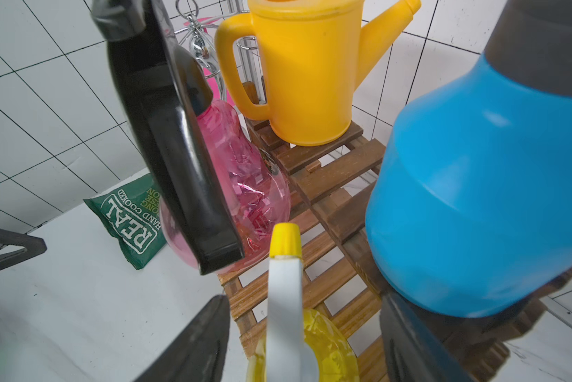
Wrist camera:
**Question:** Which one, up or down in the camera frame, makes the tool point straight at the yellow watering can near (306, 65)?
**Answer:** up

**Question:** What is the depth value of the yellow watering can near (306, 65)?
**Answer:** 189 millimetres

